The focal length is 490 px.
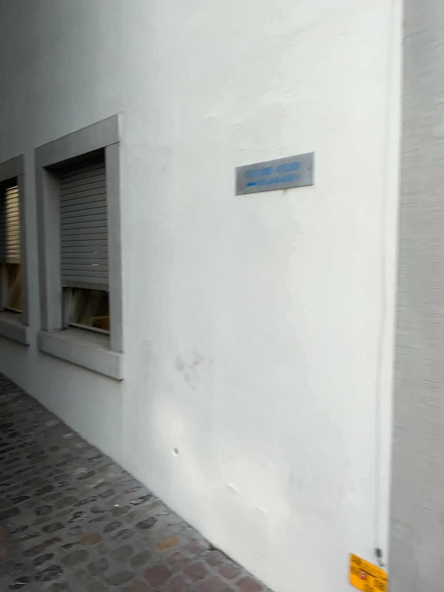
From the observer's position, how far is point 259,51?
6.00 feet

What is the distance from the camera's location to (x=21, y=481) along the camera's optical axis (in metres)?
2.66

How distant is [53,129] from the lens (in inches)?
129

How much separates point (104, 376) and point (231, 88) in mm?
1774

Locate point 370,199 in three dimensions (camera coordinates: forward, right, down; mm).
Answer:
(1501, 449, -291)

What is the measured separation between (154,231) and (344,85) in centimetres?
119

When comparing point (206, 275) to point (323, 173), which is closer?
point (323, 173)

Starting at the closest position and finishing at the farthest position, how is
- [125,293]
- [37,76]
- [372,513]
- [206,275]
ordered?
[372,513], [206,275], [125,293], [37,76]

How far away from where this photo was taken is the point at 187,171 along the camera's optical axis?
7.25ft

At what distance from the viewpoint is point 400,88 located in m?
1.41

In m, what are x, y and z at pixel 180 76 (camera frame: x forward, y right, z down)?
(2.21, -0.19, -0.98)

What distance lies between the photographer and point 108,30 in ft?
8.78

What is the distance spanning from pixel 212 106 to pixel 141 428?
5.43 ft

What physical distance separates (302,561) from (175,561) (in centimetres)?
59

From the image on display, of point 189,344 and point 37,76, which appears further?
point 37,76

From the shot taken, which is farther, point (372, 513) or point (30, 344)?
point (30, 344)

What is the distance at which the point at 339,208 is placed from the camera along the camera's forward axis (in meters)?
1.59

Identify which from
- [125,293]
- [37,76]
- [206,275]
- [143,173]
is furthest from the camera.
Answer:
[37,76]

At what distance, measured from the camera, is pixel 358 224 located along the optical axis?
154 cm

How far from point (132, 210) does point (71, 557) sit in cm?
164

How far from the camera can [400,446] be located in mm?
1465

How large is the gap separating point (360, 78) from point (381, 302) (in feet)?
2.26

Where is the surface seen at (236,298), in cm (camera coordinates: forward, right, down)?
(201, 5, 2)
